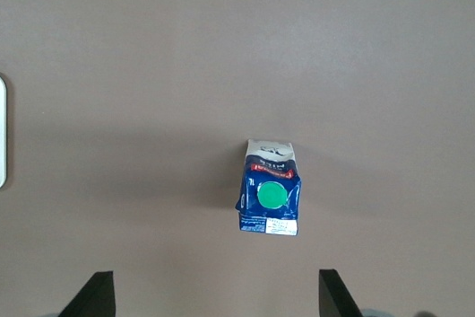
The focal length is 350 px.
Q: I need to center on the milk. Shift left or right?
A: right
Q: What's the remaining forward stroke to the milk (mm)? No need to be exact.
A: 246
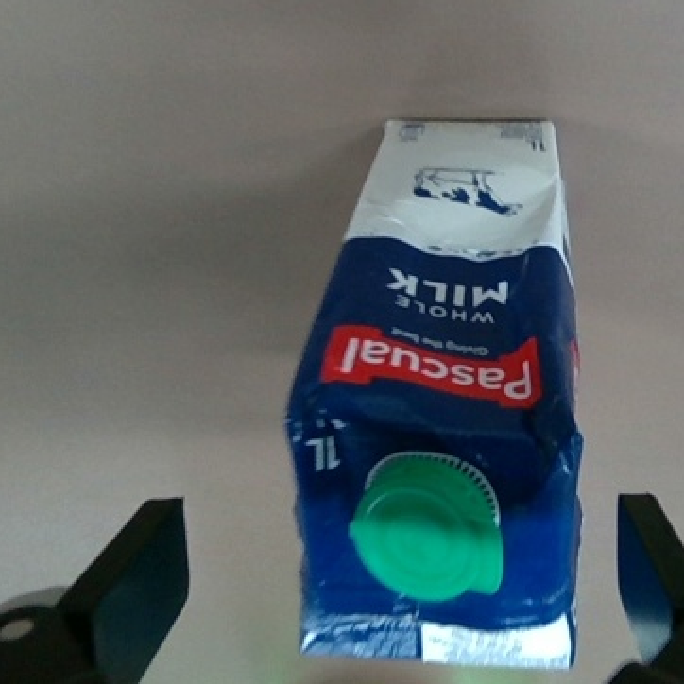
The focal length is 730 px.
Q: I need to center on the milk at (446, 409). Shift left or right?
A: right
Q: What's the remaining forward stroke to the milk at (446, 409) (mm)? No need to be exact.
A: 9
